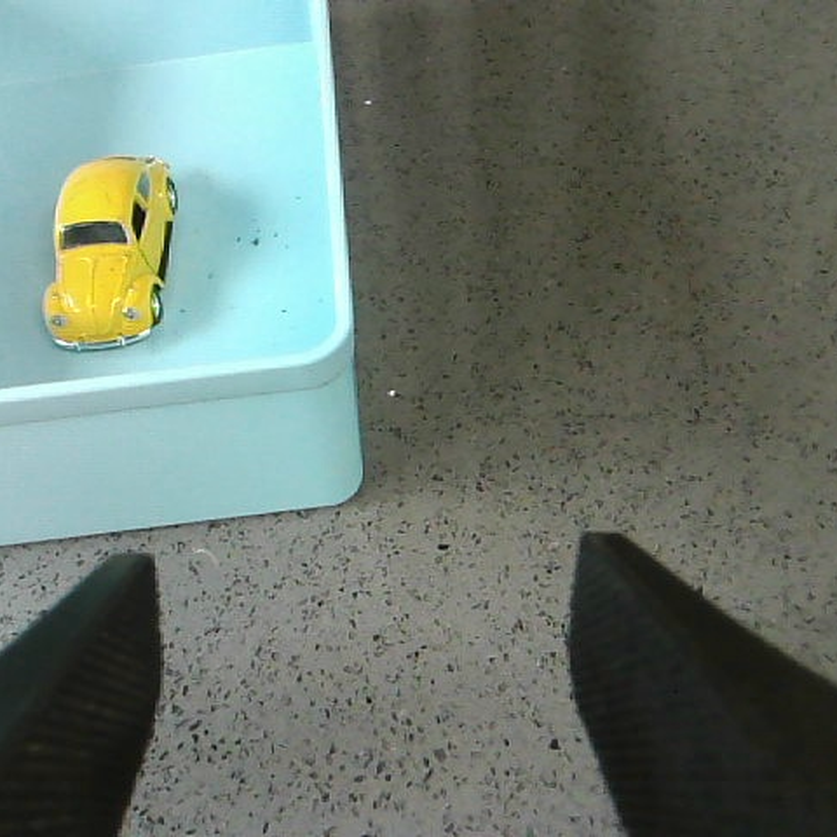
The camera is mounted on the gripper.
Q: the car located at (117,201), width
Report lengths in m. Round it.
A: approx. 0.05 m
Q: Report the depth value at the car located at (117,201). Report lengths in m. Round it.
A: approx. 0.37 m
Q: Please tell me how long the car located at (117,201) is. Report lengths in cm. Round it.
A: approx. 9 cm
